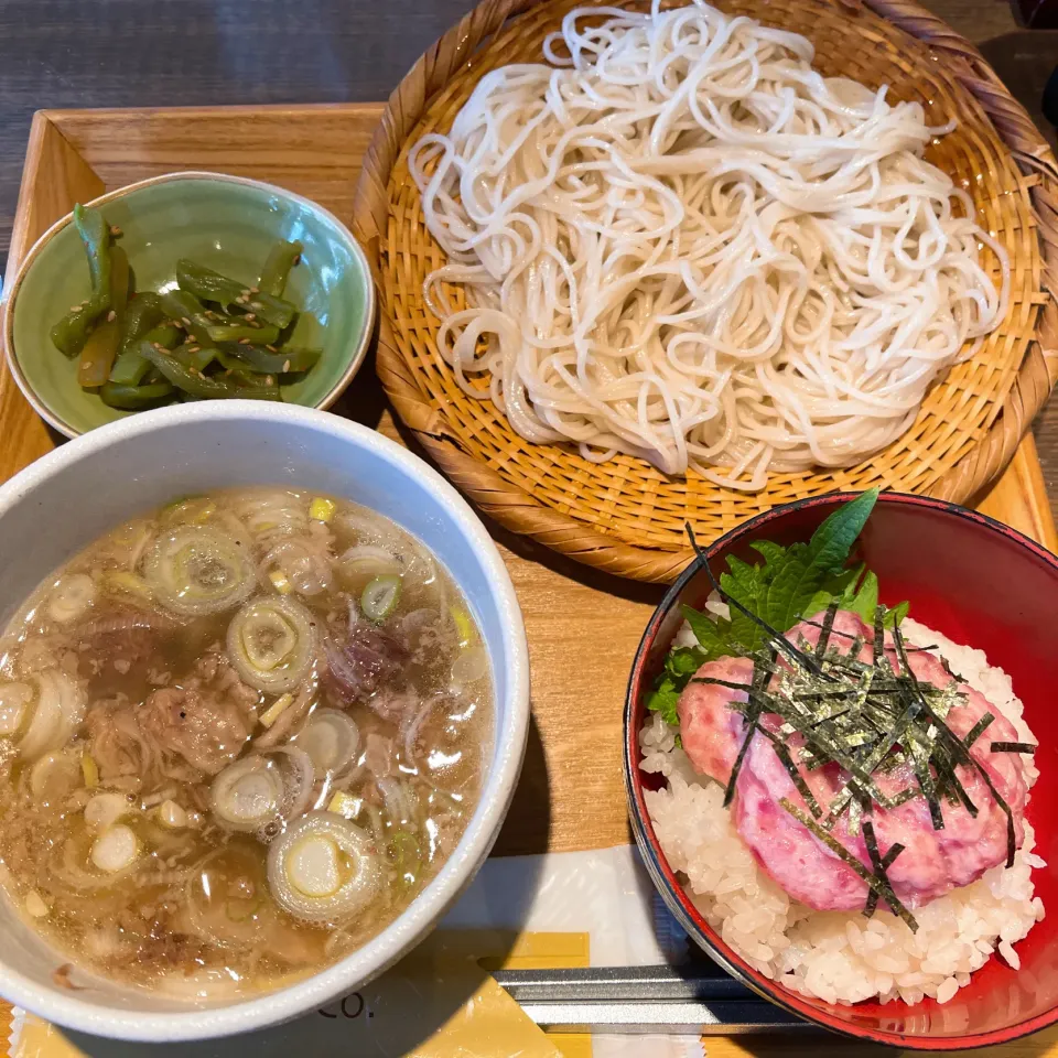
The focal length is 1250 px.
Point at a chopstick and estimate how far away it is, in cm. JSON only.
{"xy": [643, 1002], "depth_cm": 37.2}
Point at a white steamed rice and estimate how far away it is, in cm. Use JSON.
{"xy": [841, 935], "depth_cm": 35.8}
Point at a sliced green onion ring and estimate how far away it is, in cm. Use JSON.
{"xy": [323, 868], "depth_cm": 32.5}
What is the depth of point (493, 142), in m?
0.483
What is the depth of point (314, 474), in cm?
35.0
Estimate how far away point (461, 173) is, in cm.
49.0
